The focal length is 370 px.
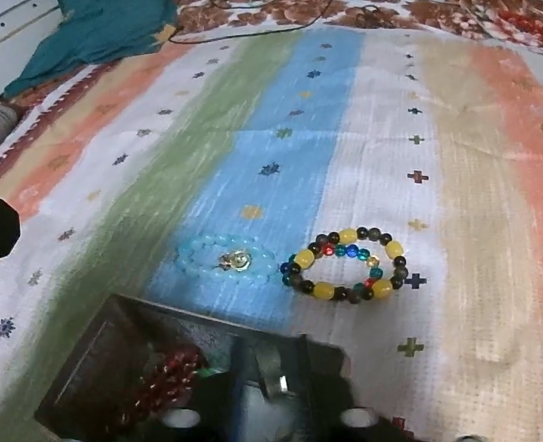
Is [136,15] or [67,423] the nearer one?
[67,423]

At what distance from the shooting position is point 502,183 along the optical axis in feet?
0.99

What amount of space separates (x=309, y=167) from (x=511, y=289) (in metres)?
0.21

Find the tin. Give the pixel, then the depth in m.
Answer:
(110, 313), 0.194 m

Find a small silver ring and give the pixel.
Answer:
(273, 377)

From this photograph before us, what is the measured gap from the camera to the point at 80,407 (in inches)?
6.66

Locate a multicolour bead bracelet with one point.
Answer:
(346,265)

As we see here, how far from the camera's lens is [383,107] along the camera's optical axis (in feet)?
1.38

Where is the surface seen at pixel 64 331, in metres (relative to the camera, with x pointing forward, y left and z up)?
(0.253, 0.168, -0.084)

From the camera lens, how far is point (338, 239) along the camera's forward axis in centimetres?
28.0

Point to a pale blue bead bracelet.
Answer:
(227, 260)

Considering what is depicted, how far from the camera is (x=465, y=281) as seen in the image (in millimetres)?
240

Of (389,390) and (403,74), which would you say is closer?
(389,390)

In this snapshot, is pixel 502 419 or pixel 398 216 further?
pixel 398 216

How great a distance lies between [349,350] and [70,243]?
0.28 metres

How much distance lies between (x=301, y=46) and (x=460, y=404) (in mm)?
604

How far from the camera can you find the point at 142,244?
31.1 cm

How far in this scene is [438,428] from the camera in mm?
167

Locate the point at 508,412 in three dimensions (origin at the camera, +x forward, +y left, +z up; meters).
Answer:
(0.166, -0.145, -0.111)

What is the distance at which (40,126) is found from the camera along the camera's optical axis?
1.916 ft

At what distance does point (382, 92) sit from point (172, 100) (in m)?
0.30

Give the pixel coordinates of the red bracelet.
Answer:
(163, 380)
